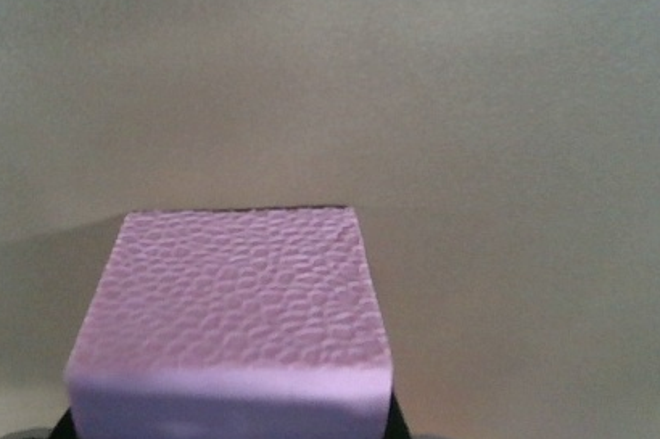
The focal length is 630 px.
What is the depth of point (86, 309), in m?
0.175
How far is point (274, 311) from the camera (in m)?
0.126
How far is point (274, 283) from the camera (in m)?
0.134
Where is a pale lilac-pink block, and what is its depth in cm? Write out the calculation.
Position in the image: (231, 375)
Endpoints: (70, 363), (390, 363)
Size in pixels = 390 - 70 = 320 px
True size ≈ 5.9 cm
Depth = focal length × true size / size in pixels = 630 × 5.9 / 320 = 11.6 cm
